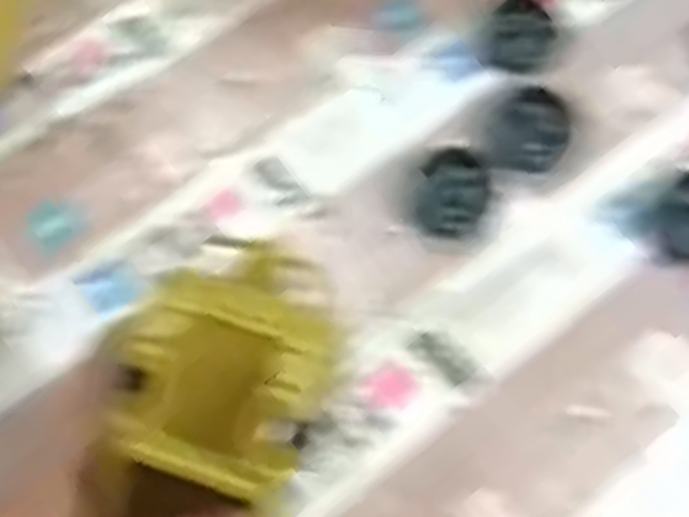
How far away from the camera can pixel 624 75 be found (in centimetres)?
52.4

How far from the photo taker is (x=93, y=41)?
19.76 inches

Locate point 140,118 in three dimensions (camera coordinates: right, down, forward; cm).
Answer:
(-8.8, -6.0, 48.5)

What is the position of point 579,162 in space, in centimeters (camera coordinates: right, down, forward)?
(9.8, -4.1, 50.0)

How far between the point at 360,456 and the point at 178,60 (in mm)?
196

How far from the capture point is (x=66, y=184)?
46.6 cm

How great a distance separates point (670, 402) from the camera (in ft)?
1.516

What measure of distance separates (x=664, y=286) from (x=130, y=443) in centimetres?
26.2

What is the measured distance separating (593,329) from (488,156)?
3.28 inches

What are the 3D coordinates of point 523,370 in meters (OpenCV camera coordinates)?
(0.068, 0.043, 0.455)

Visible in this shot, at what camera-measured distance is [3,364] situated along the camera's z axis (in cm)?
42.8

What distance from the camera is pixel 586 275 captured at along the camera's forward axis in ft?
1.565

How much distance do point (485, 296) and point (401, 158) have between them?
0.070m

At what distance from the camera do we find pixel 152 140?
18.91 inches

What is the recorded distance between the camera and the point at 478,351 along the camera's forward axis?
1.492 ft

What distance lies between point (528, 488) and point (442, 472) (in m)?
0.033

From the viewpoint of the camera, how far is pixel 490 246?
475mm

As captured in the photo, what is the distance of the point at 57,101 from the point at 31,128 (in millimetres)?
18
